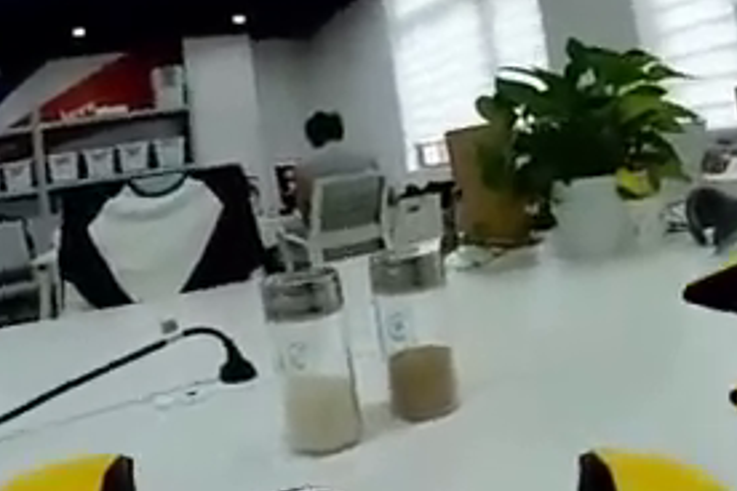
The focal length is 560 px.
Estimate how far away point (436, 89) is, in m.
4.01
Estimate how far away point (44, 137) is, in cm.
450.0
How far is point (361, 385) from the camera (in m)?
0.48
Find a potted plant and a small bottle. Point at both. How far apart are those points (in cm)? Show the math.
Potted plant: pixel (578, 150), depth ≈ 86.9 cm
Small bottle: pixel (407, 278), depth ≈ 38.9 cm
Difference in the image plane ≈ 35.5 cm
Depth difference = 86.9 − 38.9 = 48.0 cm
Straight-line distance = √(difference in the image plane² + depth difference²) = √(35.5² + 48.0²) = 59.7 cm
